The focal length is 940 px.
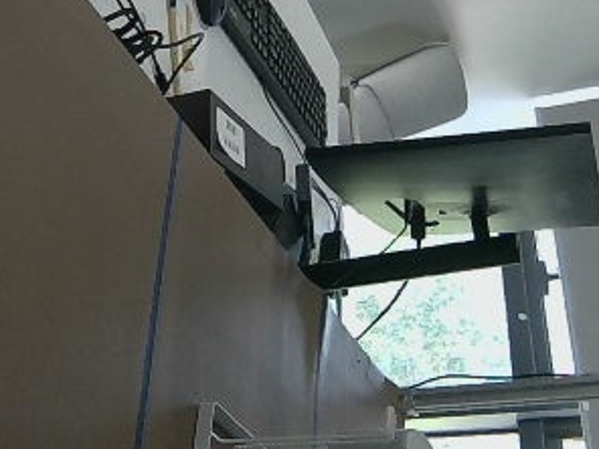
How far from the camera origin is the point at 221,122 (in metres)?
1.048

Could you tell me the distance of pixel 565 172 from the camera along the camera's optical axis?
1144 mm

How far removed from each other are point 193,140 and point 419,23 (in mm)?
1845

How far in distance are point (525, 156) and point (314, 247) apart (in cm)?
48.9

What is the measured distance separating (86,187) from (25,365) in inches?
5.96

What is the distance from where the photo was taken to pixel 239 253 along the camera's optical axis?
95.3cm

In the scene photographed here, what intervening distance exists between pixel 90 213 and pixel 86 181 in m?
0.024

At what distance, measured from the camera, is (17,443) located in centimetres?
56.9

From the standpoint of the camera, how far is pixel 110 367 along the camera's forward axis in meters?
0.684

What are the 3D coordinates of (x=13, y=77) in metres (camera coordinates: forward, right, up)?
(0.610, -0.190, 0.097)

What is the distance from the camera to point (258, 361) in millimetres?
962

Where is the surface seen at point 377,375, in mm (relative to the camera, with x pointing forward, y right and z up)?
(1391, 111, -216)

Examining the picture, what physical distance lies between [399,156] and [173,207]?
1.168 ft

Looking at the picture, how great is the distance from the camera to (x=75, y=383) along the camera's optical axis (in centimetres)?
64.1

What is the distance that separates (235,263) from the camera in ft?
3.078

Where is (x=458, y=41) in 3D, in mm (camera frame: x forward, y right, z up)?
(2682, 450, 522)

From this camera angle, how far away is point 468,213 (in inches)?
51.80
